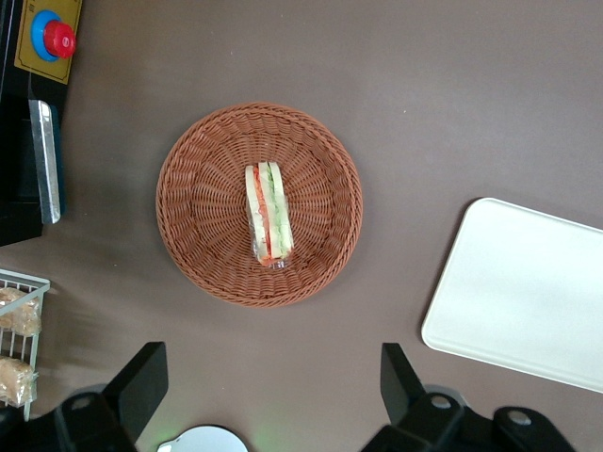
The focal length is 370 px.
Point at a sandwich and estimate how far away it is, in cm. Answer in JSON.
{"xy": [268, 212], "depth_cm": 48.7}
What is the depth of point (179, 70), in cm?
53.3
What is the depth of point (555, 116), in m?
0.543
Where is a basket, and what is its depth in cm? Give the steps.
Location: (207, 235)
Opposite edges: (155, 205), (362, 205)
Apparent size = 362 - 155 = 207 px
Actual size ≈ 29.4 cm
Depth = focal length * actual size / apparent size = 370 * 29.4 / 207 = 52.6 cm
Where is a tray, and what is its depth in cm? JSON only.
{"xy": [528, 293], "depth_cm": 59.6}
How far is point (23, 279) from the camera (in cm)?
59.5
